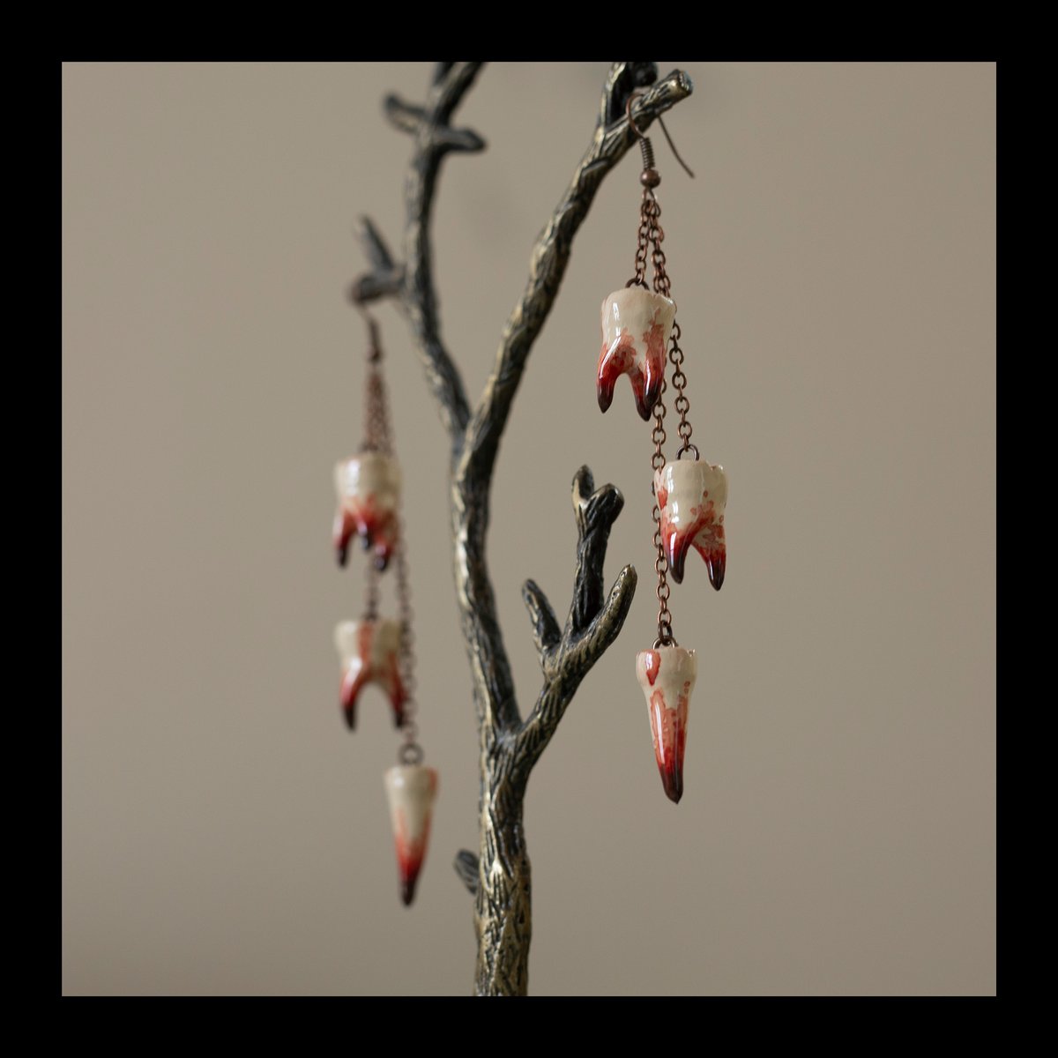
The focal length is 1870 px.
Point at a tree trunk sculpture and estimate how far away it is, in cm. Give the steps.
Location: (477, 469)
Edge pixels: (477, 63), (515, 989)
Size in pixels = √((515 - 477)² + (989 - 63)²) = 927 px
Actual size ≈ 14.2 cm
Depth = focal length · actual size / size in pixels = 1870 · 14.2 / 927 = 28.6 cm
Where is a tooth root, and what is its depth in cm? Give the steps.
Location: (667, 708)
Edge pixels: (666, 646), (672, 800)
Size in pixels = √((672 - 666)² + (800 - 646)²) = 154 px
Actual size ≈ 2.2 cm
Depth = focal length · actual size / size in pixels = 1870 · 2.2 / 154 = 26.7 cm
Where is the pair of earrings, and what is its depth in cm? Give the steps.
Location: (675, 480)
Edge pixels: (633, 93), (681, 797)
Size in pixels = √((681 - 633)² + (797 - 93)²) = 706 px
Actual size ≈ 9.8 cm
Depth = focal length · actual size / size in pixels = 1870 · 9.8 / 706 = 26.0 cm
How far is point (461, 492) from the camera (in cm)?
30.3
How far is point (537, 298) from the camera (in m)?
0.288
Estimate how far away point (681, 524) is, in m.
0.257
